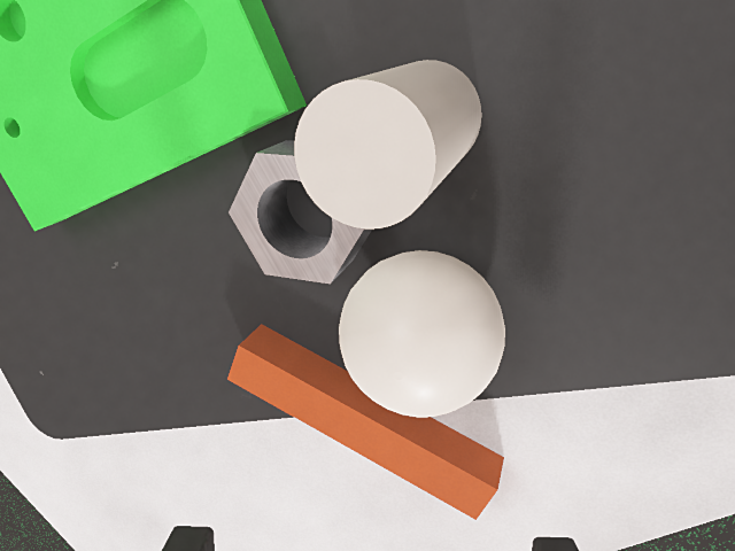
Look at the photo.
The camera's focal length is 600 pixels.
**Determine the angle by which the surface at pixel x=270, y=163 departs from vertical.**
90°

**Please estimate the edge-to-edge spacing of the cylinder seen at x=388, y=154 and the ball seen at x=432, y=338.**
1.6 cm

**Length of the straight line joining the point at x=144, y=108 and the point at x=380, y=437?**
11.0 cm

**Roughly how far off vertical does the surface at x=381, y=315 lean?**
53°

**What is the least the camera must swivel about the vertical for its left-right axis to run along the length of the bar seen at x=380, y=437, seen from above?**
22°

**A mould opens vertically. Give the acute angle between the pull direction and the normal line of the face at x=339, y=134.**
0°

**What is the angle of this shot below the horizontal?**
60°

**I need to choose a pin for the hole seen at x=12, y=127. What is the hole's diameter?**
0.6 cm

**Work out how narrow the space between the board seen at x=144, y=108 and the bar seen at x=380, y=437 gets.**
5.3 cm

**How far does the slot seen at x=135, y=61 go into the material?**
0.5 cm

